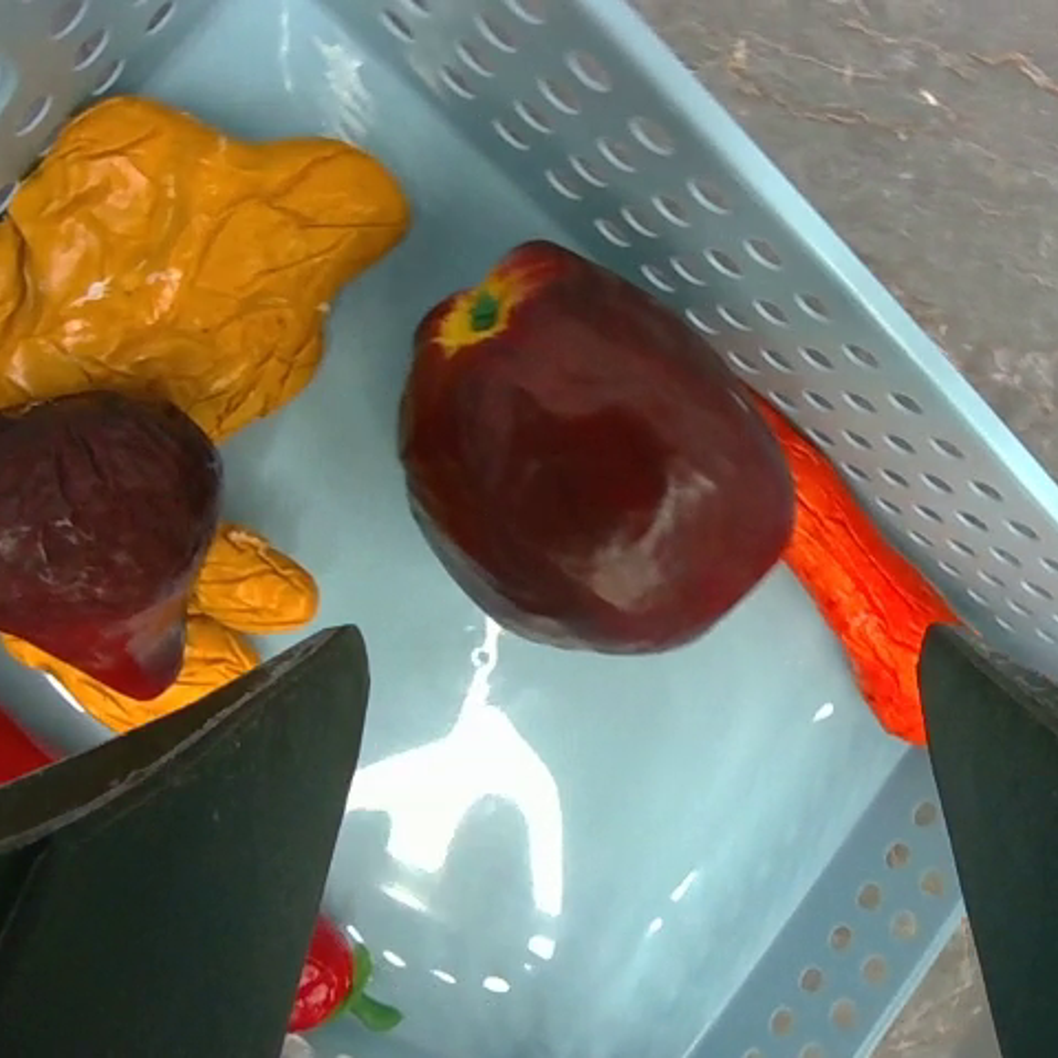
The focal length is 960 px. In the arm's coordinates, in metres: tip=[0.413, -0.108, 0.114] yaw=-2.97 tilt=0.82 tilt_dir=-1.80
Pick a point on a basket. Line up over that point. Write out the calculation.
Basket: pixel (642, 880)
Spot straight below the gripper: (577, 609)
Error right in the picture ≈ 0.040 m
Error up in the picture ≈ -0.096 m
Picture right, in the arm's axes = (cos(yaw), sin(yaw)) = (cos(-2.97), sin(-2.97)) = (-0.985, -0.171)
Picture up, in the arm's axes = (-sin(yaw), cos(yaw)) = (0.171, -0.985)
Move = error right × picture right + error up × picture up = 0.040 × (-0.985, -0.171) + (-0.096) × (0.171, -0.985) = (-0.056, 0.088) m
Goal = tip + move = (0.413, -0.108) + (-0.056, 0.088) = (0.357, -0.020) m
Distance to move = √((-0.056)² + 0.088²) = 0.104 m
Lined up before moving (within 0.02 m)? 0.104 ≥ 0.02, so no
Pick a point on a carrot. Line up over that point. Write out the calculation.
Carrot: pixel (876, 596)
Spot straight below the gripper: (577, 609)
Error right in the picture ≈ 0.097 m
Error up in the picture ≈ -0.014 m
Picture right, in the arm's axes = (cos(yaw), sin(yaw)) = (cos(-2.97), sin(-2.97)) = (-0.985, -0.171)
Picture up, in the arm's axes = (-sin(yaw), cos(yaw)) = (0.171, -0.985)
Move = error right × picture right + error up × picture up = 0.097 × (-0.985, -0.171) + (-0.014) × (0.171, -0.985) = (-0.098, -0.003) m
Goal = tip + move = (0.413, -0.108) + (-0.098, -0.003) = (0.315, -0.111) m
Distance to move = √((-0.098)² + (-0.003)²) = 0.098 m
Lined up before moving (within 0.02 m)? 0.098 ≥ 0.02, so no
